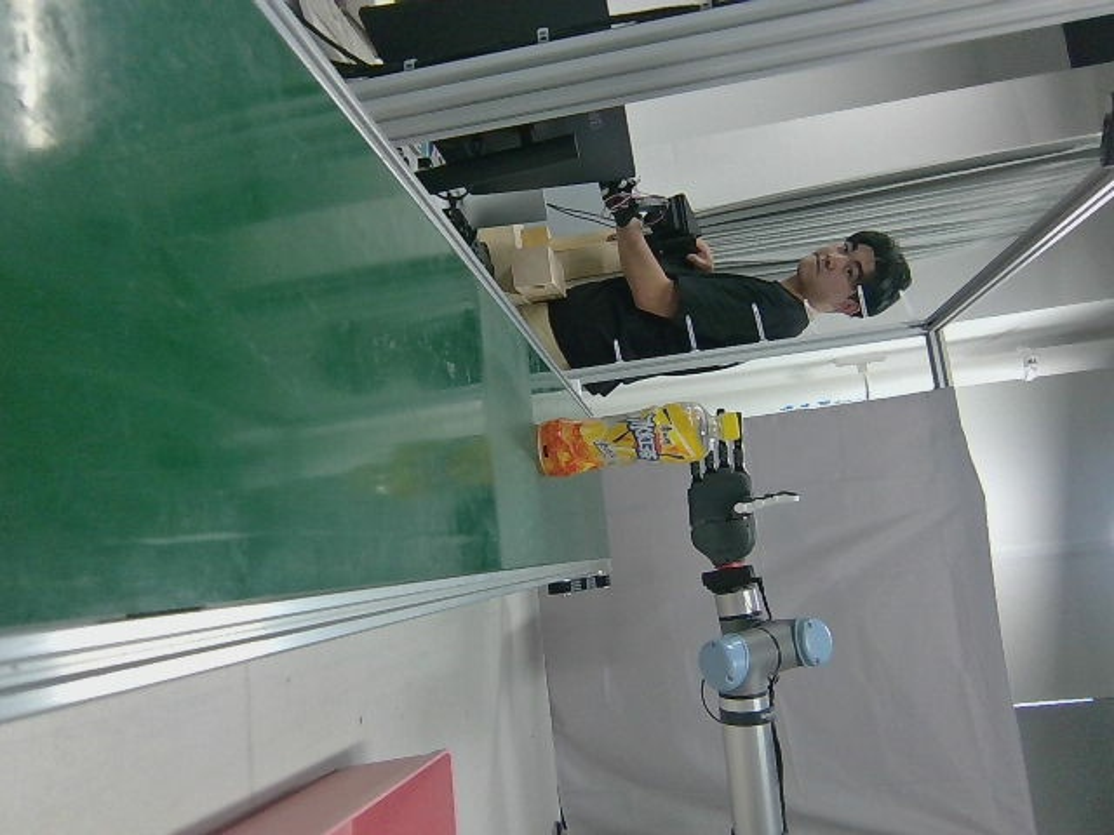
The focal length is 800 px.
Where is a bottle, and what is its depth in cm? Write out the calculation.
Pixel: (582, 451)
Edges: (636, 412), (642, 460)
Size in pixels = sqrt((642 - 636)^2 + (460 - 412)^2) = 48 px
Real size ≈ 6.0 cm
Depth = focal length * real size / size in pixels = 800 * 6.0 / 48 = 100.0 cm
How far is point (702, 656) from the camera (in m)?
1.21
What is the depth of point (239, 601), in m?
0.26
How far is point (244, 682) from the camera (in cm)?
62.4
